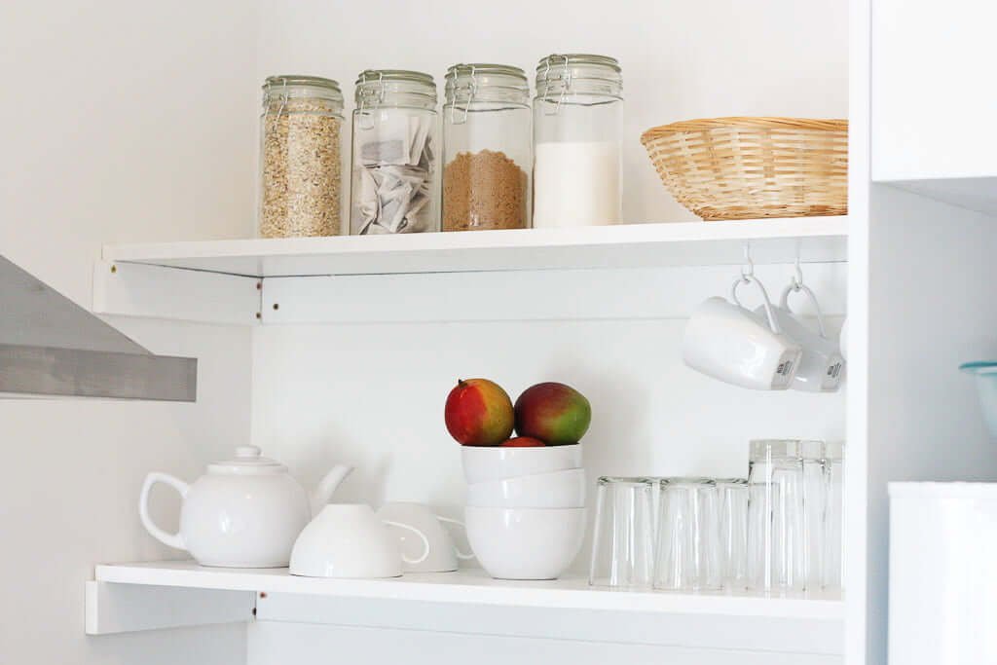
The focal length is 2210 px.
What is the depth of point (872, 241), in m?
2.296
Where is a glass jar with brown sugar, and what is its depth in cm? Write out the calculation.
Position in the image: (487, 150)
Edges: (485, 230), (487, 66)
Apparent size = √((487 − 485)² + (230 − 66)²) = 164 px
Actual size ≈ 20.4 cm
Distance from the camera = focal length × actual size / apparent size = 2210 × 20.4 / 164 = 274.9 cm
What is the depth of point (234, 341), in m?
3.078
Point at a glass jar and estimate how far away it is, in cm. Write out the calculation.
Position in the image: (577, 141)
Edges: (573, 225), (579, 54)
Apparent size = √((579 − 573)² + (225 − 54)²) = 171 px
Actual size ≈ 21.0 cm
Distance from the camera = focal length × actual size / apparent size = 2210 × 21.0 / 171 = 271.4 cm
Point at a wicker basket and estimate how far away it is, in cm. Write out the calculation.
Position in the image: (754, 166)
Edges: (652, 160), (847, 169)
Apparent size = √((847 − 652)² + (169 − 160)²) = 195 px
Actual size ≈ 22.0 cm
Distance from the camera = focal length × actual size / apparent size = 2210 × 22.0 / 195 = 249.3 cm
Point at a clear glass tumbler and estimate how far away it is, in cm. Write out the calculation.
Position in the image: (776, 516)
Edges: (774, 441), (776, 590)
Apparent size = √((776 − 774)² + (590 − 441)²) = 149 px
Actual size ≈ 17.4 cm
Distance from the camera = focal length × actual size / apparent size = 2210 × 17.4 / 149 = 258.1 cm
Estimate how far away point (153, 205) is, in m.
2.935
